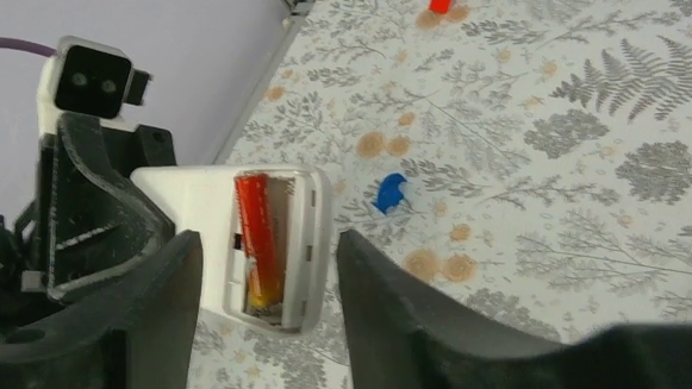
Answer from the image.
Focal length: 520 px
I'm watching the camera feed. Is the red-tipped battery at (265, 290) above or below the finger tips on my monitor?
below
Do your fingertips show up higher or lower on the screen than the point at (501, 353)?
higher
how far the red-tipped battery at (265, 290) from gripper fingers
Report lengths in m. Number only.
0.019
